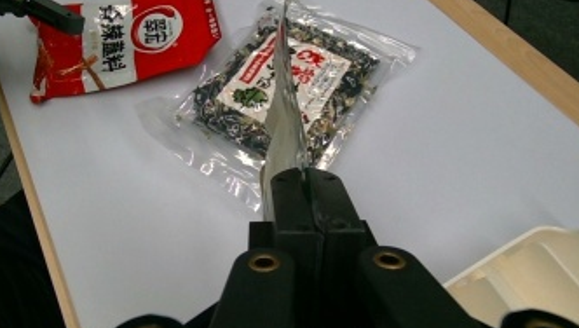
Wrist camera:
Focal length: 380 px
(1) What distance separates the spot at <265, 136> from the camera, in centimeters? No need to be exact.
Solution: 37 centimeters
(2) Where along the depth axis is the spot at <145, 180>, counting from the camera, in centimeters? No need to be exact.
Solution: 36 centimeters
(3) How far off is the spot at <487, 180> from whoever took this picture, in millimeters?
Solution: 371 millimeters
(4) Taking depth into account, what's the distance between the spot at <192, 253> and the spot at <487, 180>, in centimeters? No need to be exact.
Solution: 28 centimeters
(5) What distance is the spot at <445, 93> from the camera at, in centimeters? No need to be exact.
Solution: 42 centimeters
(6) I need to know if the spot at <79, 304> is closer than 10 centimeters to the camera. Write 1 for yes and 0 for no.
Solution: 0
